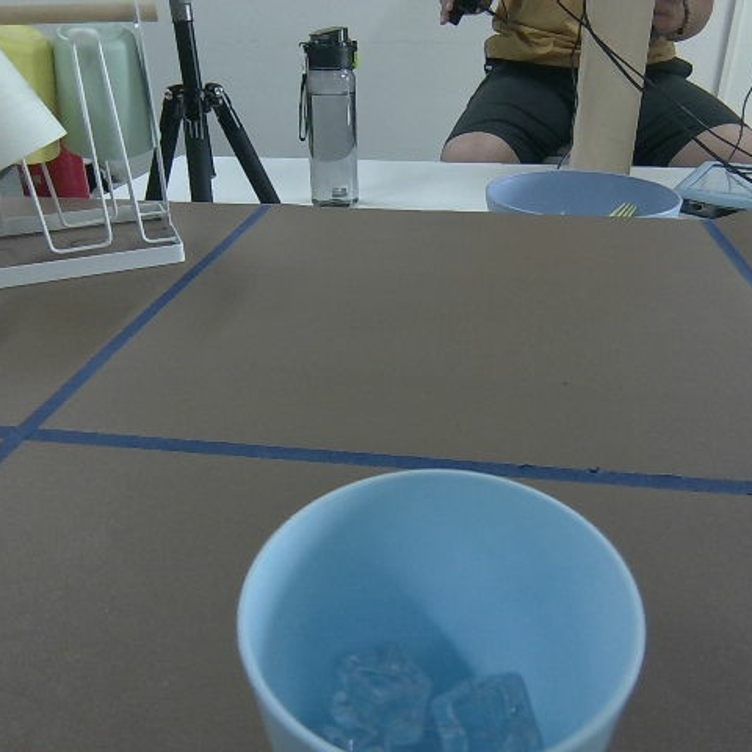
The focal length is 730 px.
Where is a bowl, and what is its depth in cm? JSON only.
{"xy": [555, 191], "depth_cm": 82.0}
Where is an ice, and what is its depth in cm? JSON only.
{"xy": [481, 716], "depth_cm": 17.7}
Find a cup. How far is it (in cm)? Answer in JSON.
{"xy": [470, 571], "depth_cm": 17.9}
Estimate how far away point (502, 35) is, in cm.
158.0
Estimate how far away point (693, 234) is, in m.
0.611
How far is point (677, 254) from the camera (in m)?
0.565
